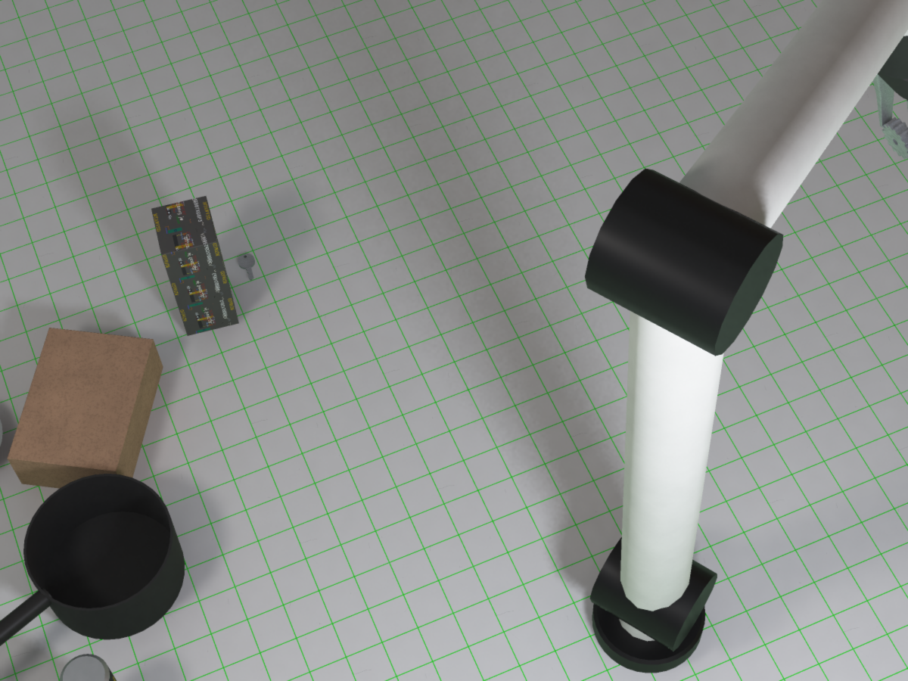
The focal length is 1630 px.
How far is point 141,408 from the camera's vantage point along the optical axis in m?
2.01

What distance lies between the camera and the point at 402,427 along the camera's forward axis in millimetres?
2030

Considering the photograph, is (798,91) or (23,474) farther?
(23,474)

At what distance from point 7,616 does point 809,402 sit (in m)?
0.99

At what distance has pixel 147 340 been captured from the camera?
2.02 meters

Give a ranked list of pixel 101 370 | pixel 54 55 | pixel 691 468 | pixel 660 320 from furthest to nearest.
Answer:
pixel 54 55 > pixel 101 370 > pixel 691 468 > pixel 660 320

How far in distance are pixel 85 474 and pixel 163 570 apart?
0.19 metres

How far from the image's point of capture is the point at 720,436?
201.0cm

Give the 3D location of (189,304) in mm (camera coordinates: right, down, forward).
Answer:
(-332, -45, 2051)

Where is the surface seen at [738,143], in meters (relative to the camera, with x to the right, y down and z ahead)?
(0.210, -0.145, 1.205)

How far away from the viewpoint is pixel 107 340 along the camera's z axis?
2.03 m

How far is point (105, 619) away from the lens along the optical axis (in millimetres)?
1840

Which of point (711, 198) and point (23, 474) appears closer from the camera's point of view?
point (711, 198)

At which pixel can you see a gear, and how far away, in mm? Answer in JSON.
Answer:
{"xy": [897, 136], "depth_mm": 1756}

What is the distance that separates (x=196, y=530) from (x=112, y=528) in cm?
10.1

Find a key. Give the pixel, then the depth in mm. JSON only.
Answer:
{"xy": [247, 264], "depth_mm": 2160}

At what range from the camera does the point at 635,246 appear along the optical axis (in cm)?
112.4

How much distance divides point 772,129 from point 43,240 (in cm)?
125.4

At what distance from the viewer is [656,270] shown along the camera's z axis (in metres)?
1.12
